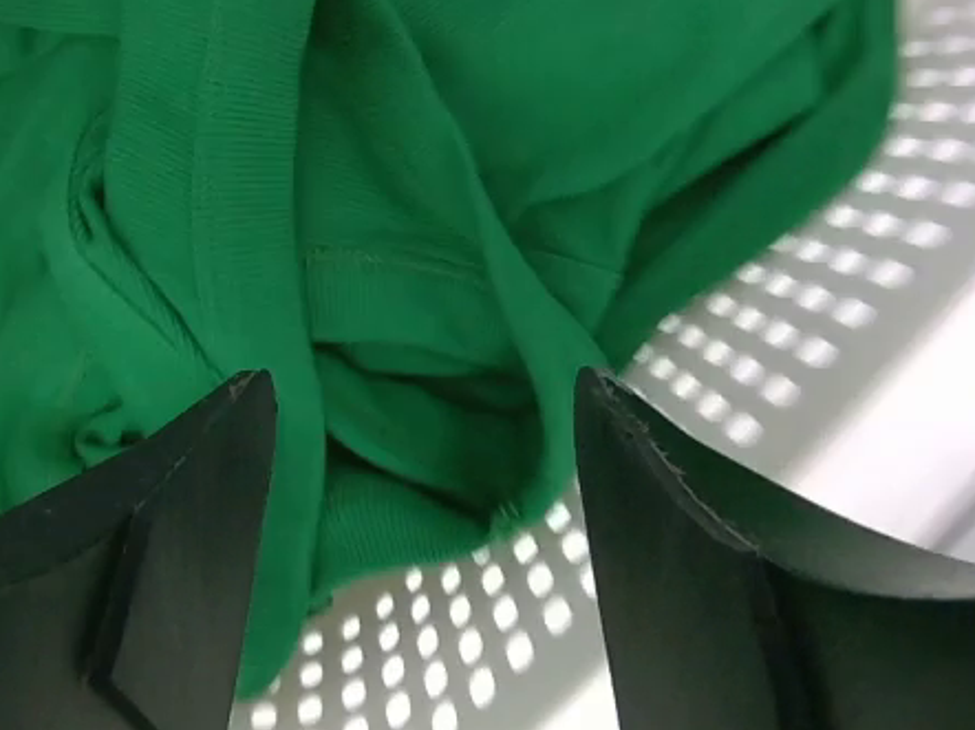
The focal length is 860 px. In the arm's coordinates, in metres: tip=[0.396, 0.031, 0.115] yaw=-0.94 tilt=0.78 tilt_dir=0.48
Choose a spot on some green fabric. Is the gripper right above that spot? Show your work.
Green fabric: pixel (376, 76)
Where the gripper would land: (388, 339)
Offset right in the picture ≈ -0.003 m
Offset up in the picture ≈ 0.060 m
Picture right, in the arm's axes = (cos(yaw), sin(yaw)) = (cos(-0.94), sin(-0.94)) = (0.590, -0.808)
Picture up, in the arm's axes = (-sin(yaw), cos(yaw)) = (0.808, 0.590)
Move = offset right * picture right + offset up * picture up = -0.003 * (0.590, -0.808) + 0.060 * (0.808, 0.590) = (0.047, 0.038) m
Goal = tip + move = (0.396, 0.031) + (0.047, 0.038) = (0.443, 0.069) m
Distance to move = sqrt(0.047^2 + 0.038^2) = 0.060 m
Lined up (within 0.02 m)? 0.060 >= 0.02, so no
